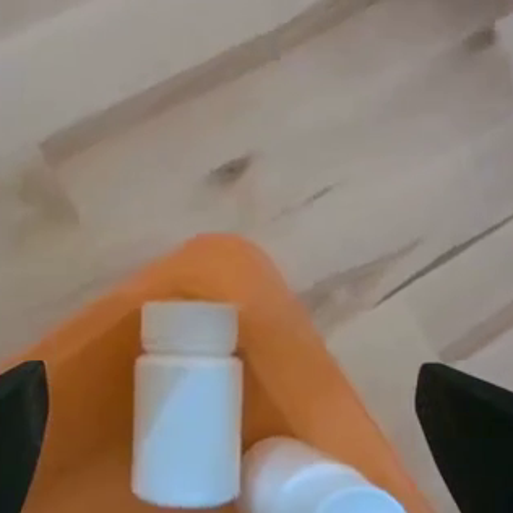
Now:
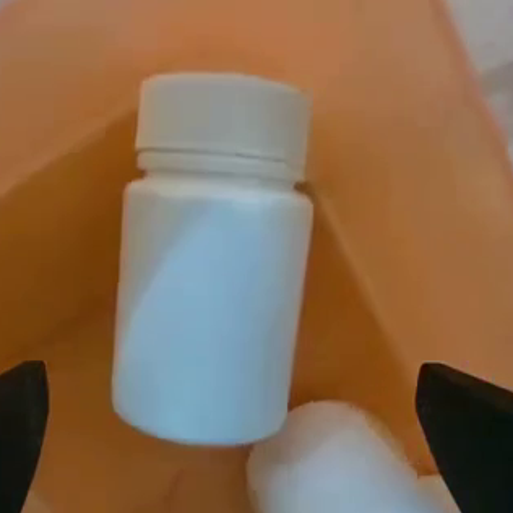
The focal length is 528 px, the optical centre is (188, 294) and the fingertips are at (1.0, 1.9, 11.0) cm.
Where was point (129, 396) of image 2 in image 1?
[148, 482]
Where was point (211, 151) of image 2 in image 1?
[184, 339]
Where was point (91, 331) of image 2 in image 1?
[105, 458]
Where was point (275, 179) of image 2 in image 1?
[220, 351]
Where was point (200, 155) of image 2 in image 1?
[178, 341]
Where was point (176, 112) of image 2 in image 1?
[163, 321]
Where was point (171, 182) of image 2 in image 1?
[163, 356]
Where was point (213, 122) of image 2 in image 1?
[187, 328]
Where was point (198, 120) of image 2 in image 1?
[180, 327]
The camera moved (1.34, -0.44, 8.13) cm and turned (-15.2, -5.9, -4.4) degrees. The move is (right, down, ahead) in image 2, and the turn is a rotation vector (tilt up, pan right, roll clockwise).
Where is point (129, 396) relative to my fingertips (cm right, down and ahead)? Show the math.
In image 1: (148, 482)
Lens distortion: small
With the camera's turn undone = (148, 482) rotated by (15.2, 5.9, 4.4) degrees = (195, 333)
Disparity in x = 195 - 129 = 66 px
Pixels from centre = 195 - 188 = 7 px
Depth = (focal length * move right - pixels from centre * move ahead) / disparity = (528 * 1.34 - 7 * 8.13) / 66 = (707.52 - 56.91) / 66 = 650.61 / 66 = 9.9 cm
Right of the camera = (x - centre x) * depth / focal length = (129 - 188) * 9.9 / 528 = -1.1 cm
Down from the camera = (y - centre y) * depth / focal length = (396 - 294) * 9.9 / 528 = 1.9 cm
From the fingertips = (right, down, depth) - fingertips = (-1.1, 1.9, 9.9) - (1.0, 1.9, 11.0) = (-2.1, 0.0, -1.1) cm
Between the fingers? maybe
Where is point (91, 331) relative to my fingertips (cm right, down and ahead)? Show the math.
In image 1: (105, 458)
Lens distortion: small
With the camera's turn undone = (105, 458) rotated by (15.2, 5.9, 4.4) degrees = (156, 308)
Disparity in x = 156 - 91 = 65 px
Pixels from centre = 156 - 188 = -32 px
Depth = (focal length * move right - pixels from centre * move ahead) / disparity = (528 * 1.34 - (-32) * 8.13) / 65 = (707.52 - (-260.16)) / 65 = 967.68 / 65 = 14.9 cm
Right of the camera = (x - centre x) * depth / focal length = (91 - 188) * 14.9 / 528 = -2.7 cm
Down from the camera = (y - centre y) * depth / focal length = (331 - 294) * 14.9 / 528 = 1.0 cm
From the fingertips = (right, down, depth) - fingertips = (-2.7, 1.0, 14.9) - (1.0, 1.9, 11.0) = (-3.7, -0.9, 3.9) cm
Between the fingers? no
